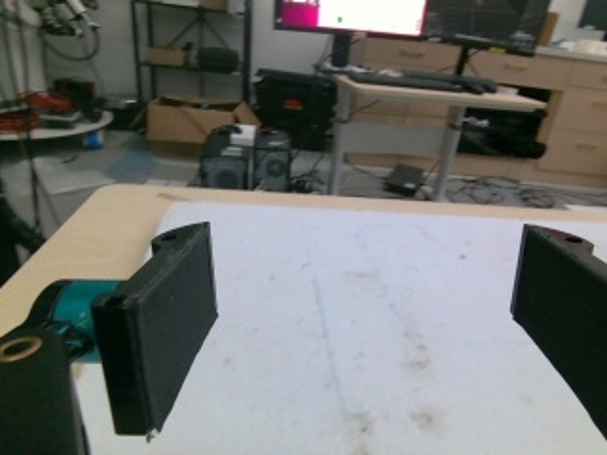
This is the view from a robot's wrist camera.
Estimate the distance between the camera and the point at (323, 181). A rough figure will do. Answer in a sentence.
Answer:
The range from the camera to the point at (323, 181) is 8 feet.
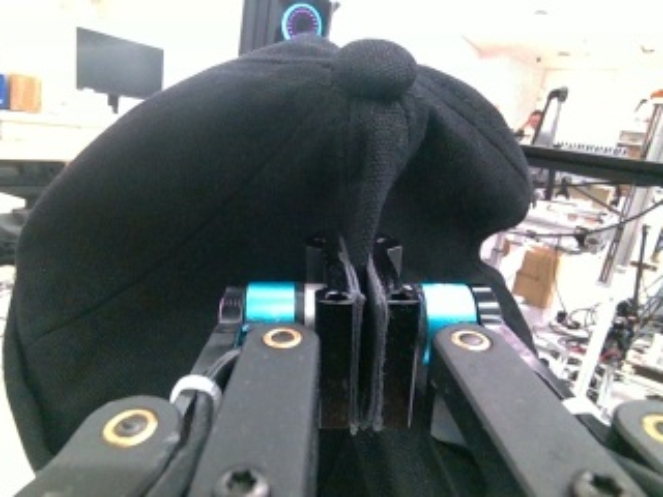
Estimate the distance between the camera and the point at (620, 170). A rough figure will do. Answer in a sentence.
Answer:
The range from the camera to the point at (620, 170) is 3 feet.
